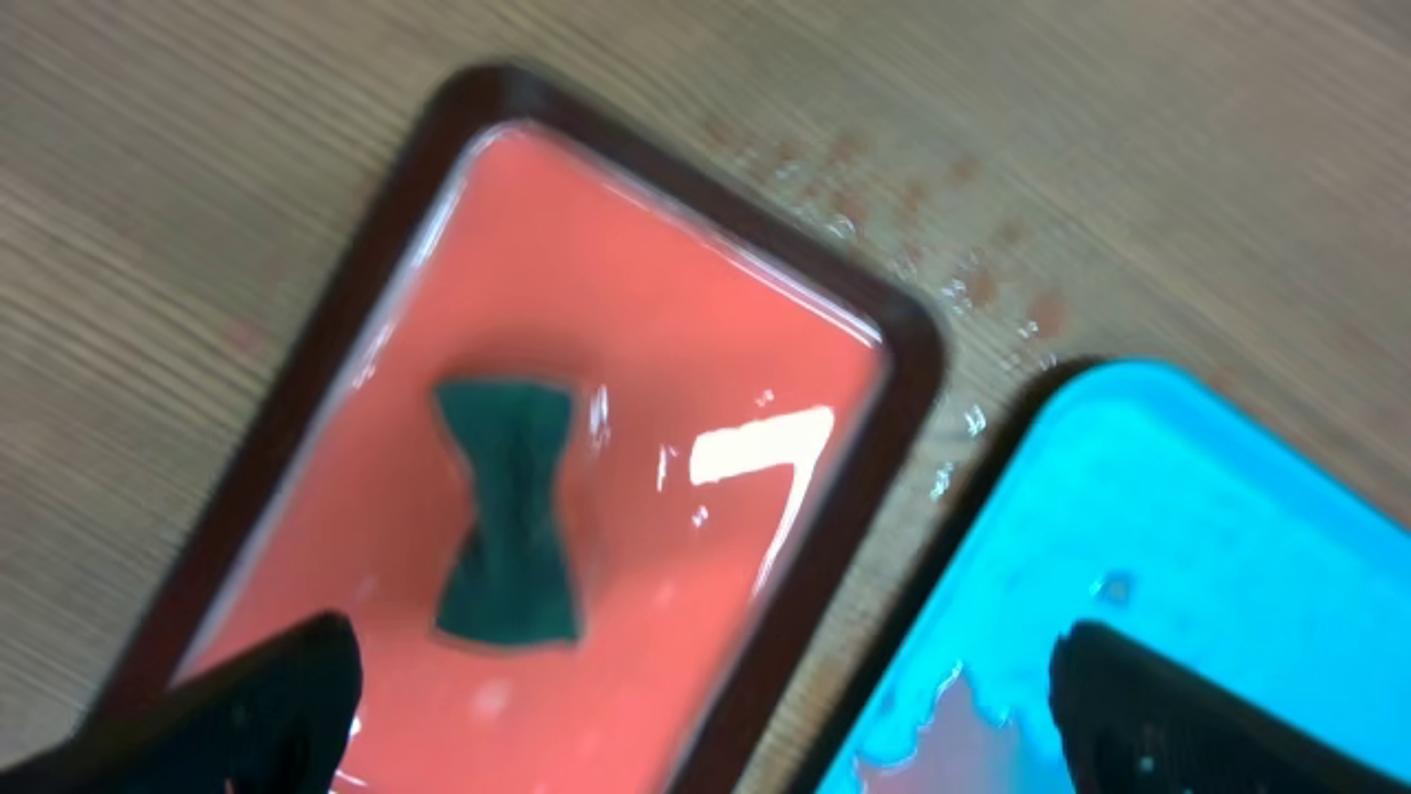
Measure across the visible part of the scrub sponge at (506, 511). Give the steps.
True size ≈ 8.7 cm
Edges: (505, 379), (508, 644)
Size in the image = √((508 − 505)² + (644 − 379)²) = 265 px
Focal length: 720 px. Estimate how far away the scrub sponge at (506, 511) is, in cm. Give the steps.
Depth = focal length × true size ÷ size in the image = 720 × 8.7 ÷ 265 = 23.6 cm
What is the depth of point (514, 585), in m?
0.231
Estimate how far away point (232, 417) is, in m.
0.247
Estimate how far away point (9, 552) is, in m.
0.237
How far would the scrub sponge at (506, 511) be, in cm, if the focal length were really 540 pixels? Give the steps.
Depth = focal length × true size ÷ size in the image = 540 × 8.7 ÷ 265 = 17.7 cm
